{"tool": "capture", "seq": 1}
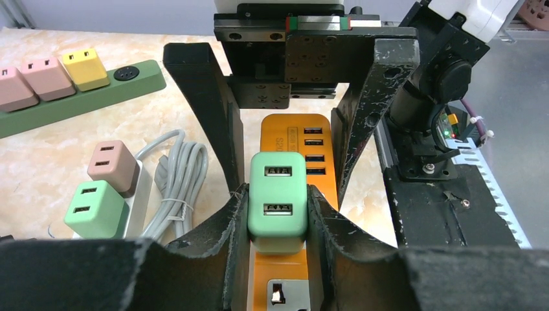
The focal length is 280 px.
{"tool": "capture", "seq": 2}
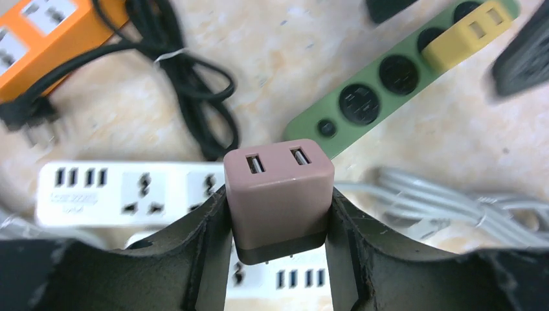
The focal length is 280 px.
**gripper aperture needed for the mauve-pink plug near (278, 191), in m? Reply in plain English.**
It's about 0.038 m across.

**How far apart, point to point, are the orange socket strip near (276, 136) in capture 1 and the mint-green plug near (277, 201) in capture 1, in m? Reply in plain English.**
0.077 m or so.

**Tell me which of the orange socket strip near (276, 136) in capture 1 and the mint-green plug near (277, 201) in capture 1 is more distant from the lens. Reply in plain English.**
The orange socket strip is further away.

